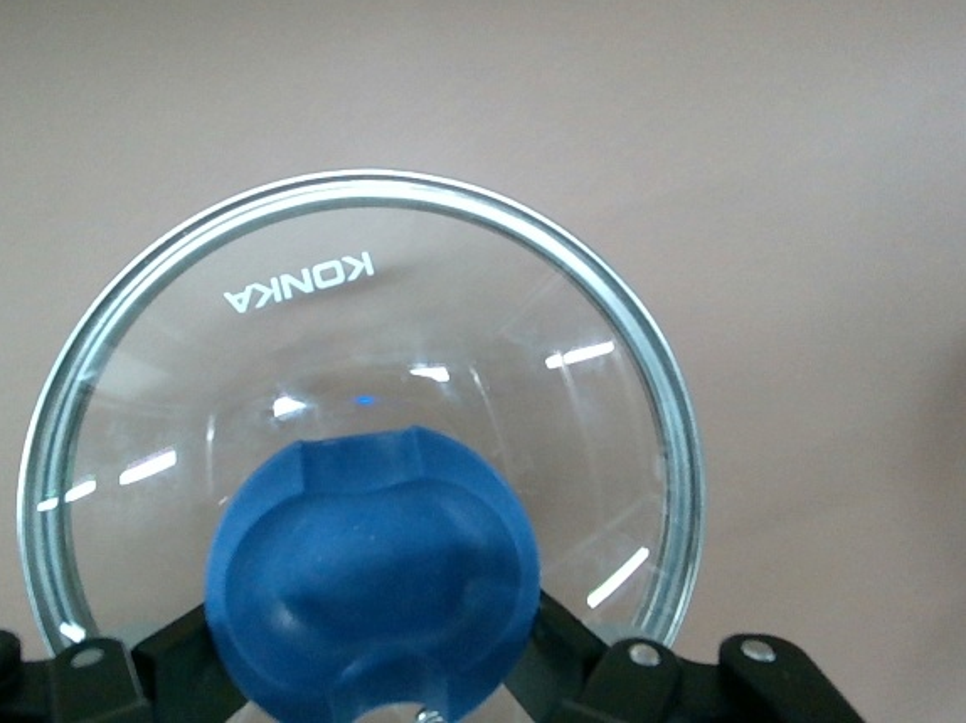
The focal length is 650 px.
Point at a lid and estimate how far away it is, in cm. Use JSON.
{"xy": [323, 306], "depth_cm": 26.0}
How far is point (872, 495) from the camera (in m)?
0.34
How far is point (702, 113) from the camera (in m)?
0.32
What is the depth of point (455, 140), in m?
0.31
